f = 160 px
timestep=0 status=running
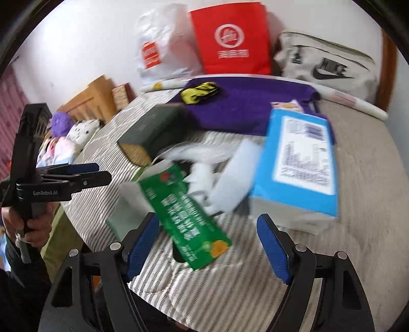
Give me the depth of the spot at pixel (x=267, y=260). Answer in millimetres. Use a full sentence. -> From the viewpoint of this photo, the spot at pixel (x=267, y=260) is 143 mm away.
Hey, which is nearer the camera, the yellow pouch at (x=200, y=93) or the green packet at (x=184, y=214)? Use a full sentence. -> In the comparison between the yellow pouch at (x=200, y=93) and the green packet at (x=184, y=214), the closer to the camera is the green packet.
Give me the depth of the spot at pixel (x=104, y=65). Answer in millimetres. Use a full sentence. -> As far as I can tell, the spot at pixel (x=104, y=65) is 653 mm from the camera.
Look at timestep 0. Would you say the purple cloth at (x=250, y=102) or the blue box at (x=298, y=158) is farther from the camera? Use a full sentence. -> Comparing the blue box at (x=298, y=158) and the purple cloth at (x=250, y=102), the more distant object is the purple cloth.
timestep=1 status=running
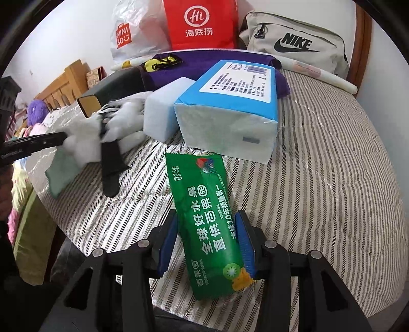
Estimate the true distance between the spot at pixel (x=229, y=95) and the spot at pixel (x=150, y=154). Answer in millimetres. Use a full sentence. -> Going straight from the spot at pixel (x=229, y=95) to the spot at pixel (x=150, y=154) covers 107 mm.
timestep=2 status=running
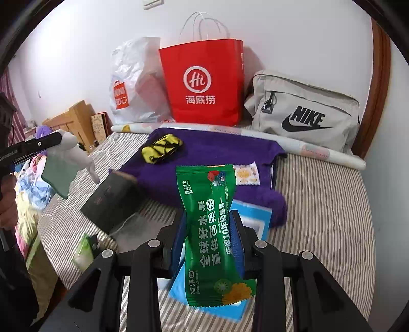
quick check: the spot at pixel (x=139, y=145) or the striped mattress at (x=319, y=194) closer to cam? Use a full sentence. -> Out of the spot at pixel (x=139, y=145) and the striped mattress at (x=319, y=194), closest to the camera is the striped mattress at (x=319, y=194).
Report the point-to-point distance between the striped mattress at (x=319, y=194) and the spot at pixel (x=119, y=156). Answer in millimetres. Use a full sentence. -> In the real scene, the striped mattress at (x=319, y=194) and the spot at pixel (x=119, y=156) are separated by 552 mm, point to point.
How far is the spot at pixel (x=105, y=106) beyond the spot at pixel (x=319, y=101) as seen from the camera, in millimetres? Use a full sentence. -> The difference in camera distance, the spot at pixel (x=105, y=106) minus the spot at pixel (x=319, y=101), is 415 mm.
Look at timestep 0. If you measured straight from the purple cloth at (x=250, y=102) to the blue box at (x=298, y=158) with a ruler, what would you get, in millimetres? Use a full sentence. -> The purple cloth at (x=250, y=102) and the blue box at (x=298, y=158) sit about 241 mm from each other.
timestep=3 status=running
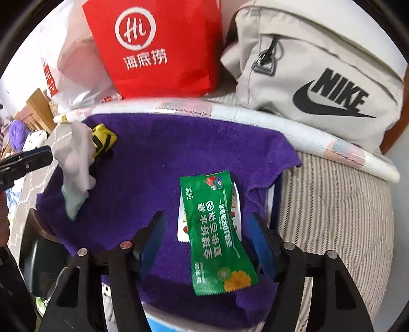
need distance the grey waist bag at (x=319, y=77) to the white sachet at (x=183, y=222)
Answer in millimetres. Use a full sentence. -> In the real scene, the grey waist bag at (x=319, y=77) and the white sachet at (x=183, y=222) are separated by 240 mm, point to point.
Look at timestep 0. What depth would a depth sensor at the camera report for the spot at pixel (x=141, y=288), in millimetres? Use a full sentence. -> The camera depth at the spot at pixel (x=141, y=288) is 143 mm.
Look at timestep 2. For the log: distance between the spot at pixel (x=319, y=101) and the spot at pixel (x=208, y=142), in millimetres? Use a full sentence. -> The segment joining the spot at pixel (x=319, y=101) and the spot at pixel (x=208, y=142) has a length of 328 mm.
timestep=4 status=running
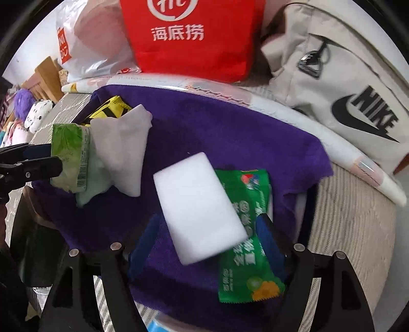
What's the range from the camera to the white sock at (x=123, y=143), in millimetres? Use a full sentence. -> The white sock at (x=123, y=143) appears at a camera distance of 134 mm.
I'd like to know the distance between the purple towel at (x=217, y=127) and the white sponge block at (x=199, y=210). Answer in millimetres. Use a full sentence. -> The vector from the purple towel at (x=217, y=127) to the white sponge block at (x=199, y=210) has a length of 107 mm.
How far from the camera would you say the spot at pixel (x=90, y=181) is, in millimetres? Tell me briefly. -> The depth of the spot at pixel (x=90, y=181) is 136 mm.
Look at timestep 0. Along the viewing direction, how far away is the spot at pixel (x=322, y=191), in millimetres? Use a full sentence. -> Measured from the camera, the spot at pixel (x=322, y=191) is 117 mm away.
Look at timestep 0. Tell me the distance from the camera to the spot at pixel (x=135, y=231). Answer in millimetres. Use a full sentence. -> The range from the camera to the spot at pixel (x=135, y=231) is 83 mm.
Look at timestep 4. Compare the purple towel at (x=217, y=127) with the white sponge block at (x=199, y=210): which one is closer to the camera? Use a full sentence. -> Weighing the purple towel at (x=217, y=127) against the white sponge block at (x=199, y=210) for camera distance, the nearer is the white sponge block.
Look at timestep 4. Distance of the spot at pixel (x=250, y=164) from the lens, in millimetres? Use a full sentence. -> The range from the camera to the spot at pixel (x=250, y=164) is 164 mm.
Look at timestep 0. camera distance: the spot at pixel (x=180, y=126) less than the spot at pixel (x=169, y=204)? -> Nope.
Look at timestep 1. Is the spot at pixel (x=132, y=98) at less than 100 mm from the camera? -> Nope.
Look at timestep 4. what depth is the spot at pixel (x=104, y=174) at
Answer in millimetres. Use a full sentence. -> Seen from the camera, the spot at pixel (x=104, y=174) lies at a depth of 139 mm.
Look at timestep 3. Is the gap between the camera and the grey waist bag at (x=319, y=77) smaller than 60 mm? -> Nope.
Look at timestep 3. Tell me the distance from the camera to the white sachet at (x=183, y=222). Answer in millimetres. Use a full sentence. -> As far as I can tell, the white sachet at (x=183, y=222) is 155 mm from the camera.
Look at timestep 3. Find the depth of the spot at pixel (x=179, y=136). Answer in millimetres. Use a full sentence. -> Looking through the camera, the spot at pixel (x=179, y=136) is about 203 mm away.
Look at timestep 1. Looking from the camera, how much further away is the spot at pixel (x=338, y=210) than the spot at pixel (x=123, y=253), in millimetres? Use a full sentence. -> How much farther the spot at pixel (x=338, y=210) is than the spot at pixel (x=123, y=253) from the camera: 46 mm.
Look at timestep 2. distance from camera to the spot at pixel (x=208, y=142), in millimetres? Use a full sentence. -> The camera is separated from the spot at pixel (x=208, y=142) by 408 mm.
